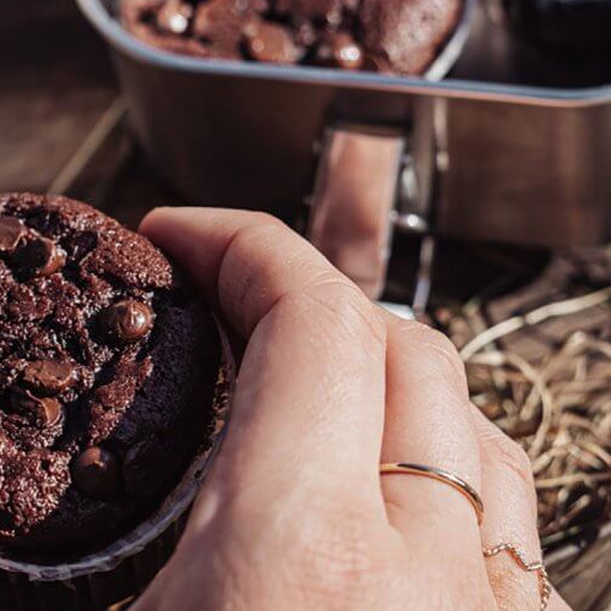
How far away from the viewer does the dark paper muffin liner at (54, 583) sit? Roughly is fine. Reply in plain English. In this image, the depth of the dark paper muffin liner at (54, 583) is roughly 364 mm.
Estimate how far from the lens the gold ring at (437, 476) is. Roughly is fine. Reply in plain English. From the viewpoint of this photo, the gold ring at (437, 476) is 341 mm away.
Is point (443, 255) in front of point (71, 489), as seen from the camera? no
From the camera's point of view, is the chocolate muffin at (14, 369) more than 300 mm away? yes
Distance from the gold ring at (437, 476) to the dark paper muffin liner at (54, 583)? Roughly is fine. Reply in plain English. From the dark paper muffin liner at (54, 583) to the gold ring at (437, 476) it is 66 mm.
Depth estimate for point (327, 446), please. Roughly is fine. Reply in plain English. The z-distance from the camera to point (327, 446) is 327 mm.
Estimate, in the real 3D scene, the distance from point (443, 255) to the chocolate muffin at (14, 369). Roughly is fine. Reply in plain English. The distance of point (443, 255) from the chocolate muffin at (14, 369) is about 126 mm.
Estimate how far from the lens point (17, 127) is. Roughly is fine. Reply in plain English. Measured from the camera, point (17, 127) is 485 mm away.
